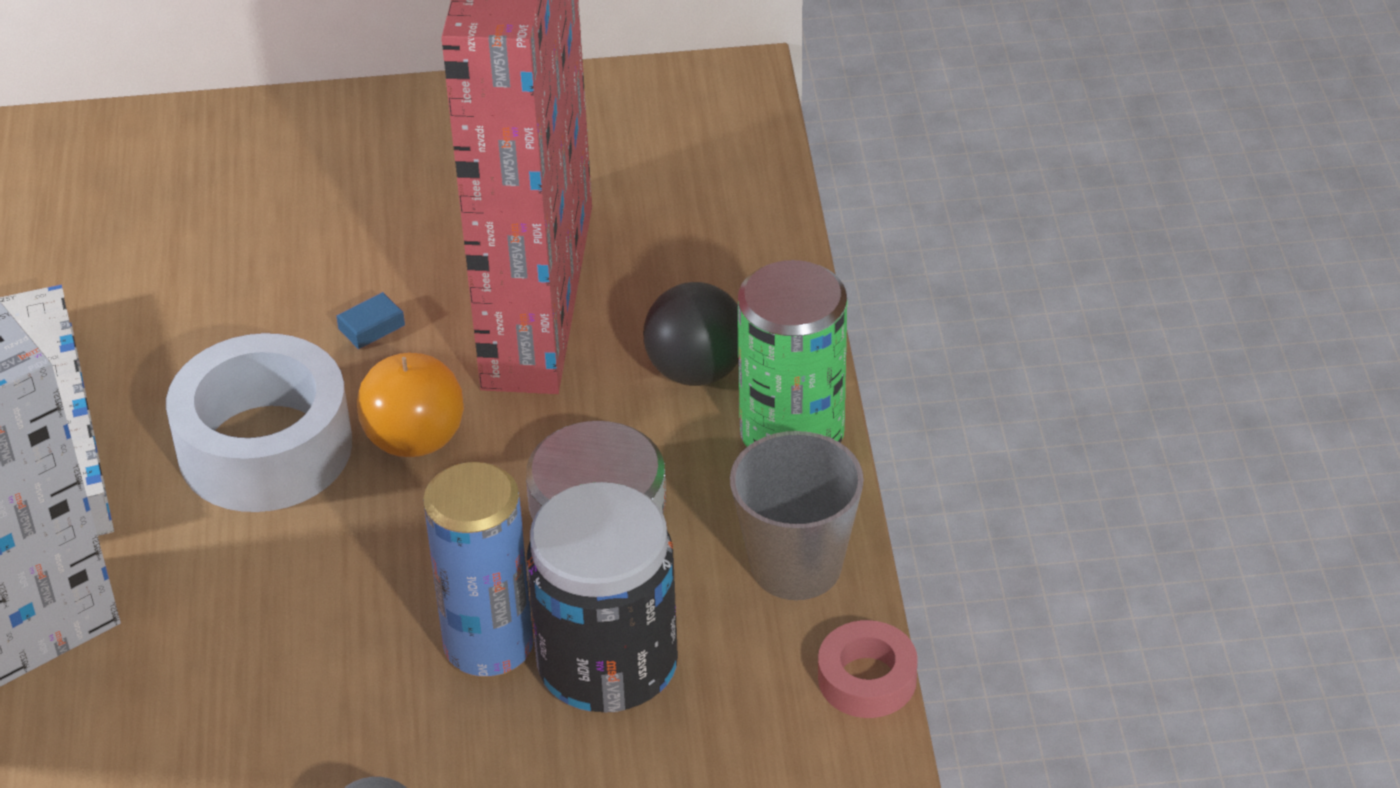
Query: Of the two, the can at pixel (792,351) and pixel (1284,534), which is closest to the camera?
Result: The can at pixel (792,351)
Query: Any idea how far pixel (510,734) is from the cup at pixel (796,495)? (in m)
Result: 0.23 m
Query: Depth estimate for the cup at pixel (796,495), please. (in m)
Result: 1.65 m
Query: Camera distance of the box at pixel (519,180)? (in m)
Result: 1.64 m
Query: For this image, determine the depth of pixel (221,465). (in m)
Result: 1.67 m
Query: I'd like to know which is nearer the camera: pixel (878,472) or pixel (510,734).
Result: Pixel (510,734)
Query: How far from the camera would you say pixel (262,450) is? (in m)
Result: 1.67 m
